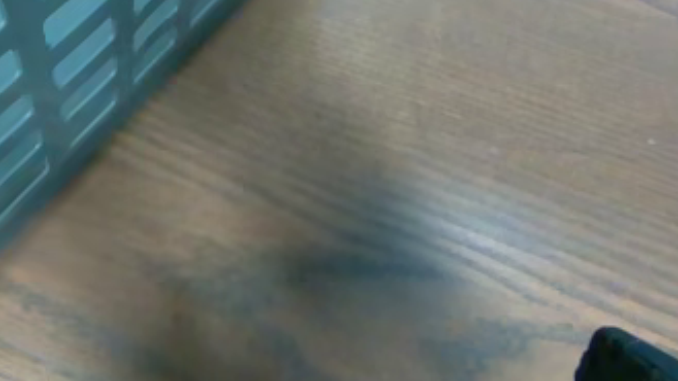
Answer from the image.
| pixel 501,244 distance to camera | 29.4 cm |
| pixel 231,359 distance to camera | 25.2 cm |
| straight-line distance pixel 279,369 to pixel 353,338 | 3.1 cm |
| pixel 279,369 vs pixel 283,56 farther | Pixel 283,56 |
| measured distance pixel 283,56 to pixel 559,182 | 13.6 cm |
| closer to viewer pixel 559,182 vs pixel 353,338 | Pixel 353,338 |
